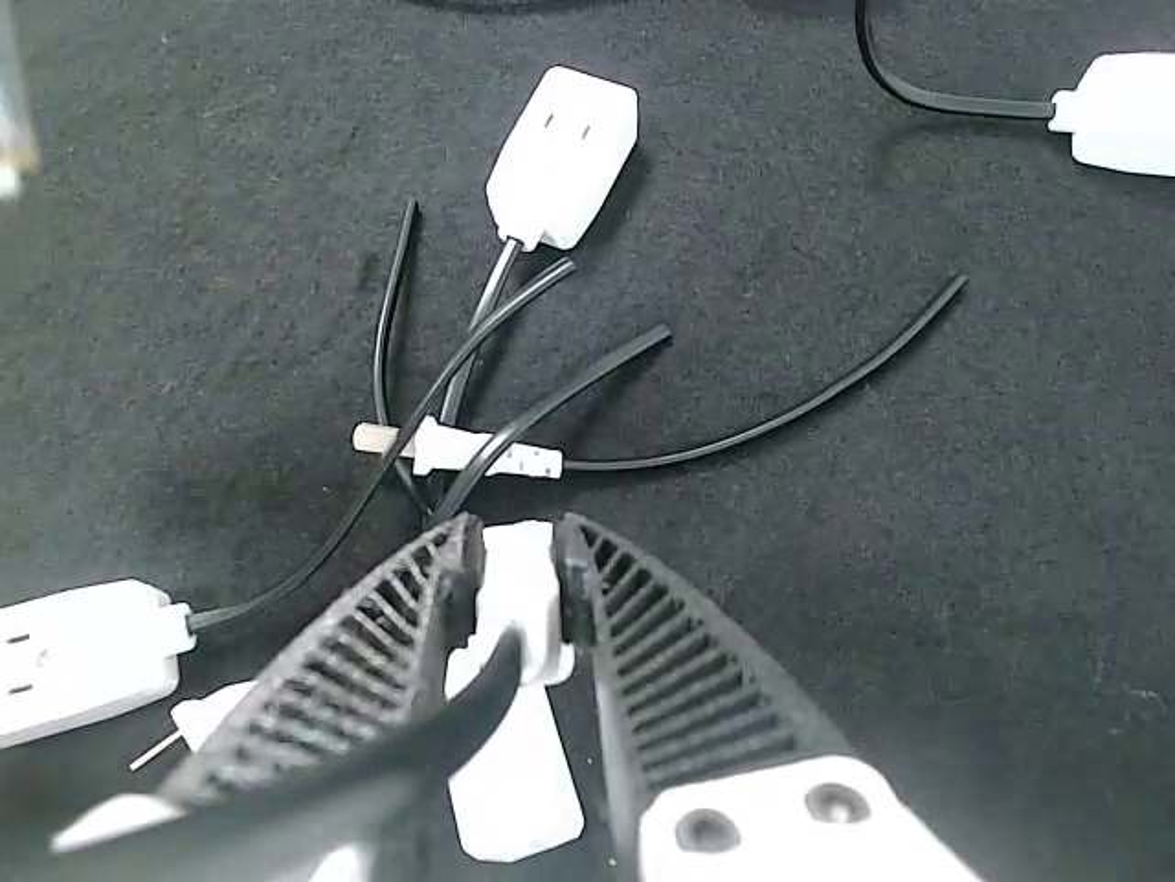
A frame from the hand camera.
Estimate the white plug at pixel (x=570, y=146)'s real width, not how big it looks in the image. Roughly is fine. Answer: 3cm.
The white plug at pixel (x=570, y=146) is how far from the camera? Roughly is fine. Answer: 24cm.
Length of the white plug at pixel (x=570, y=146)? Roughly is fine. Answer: 5cm.
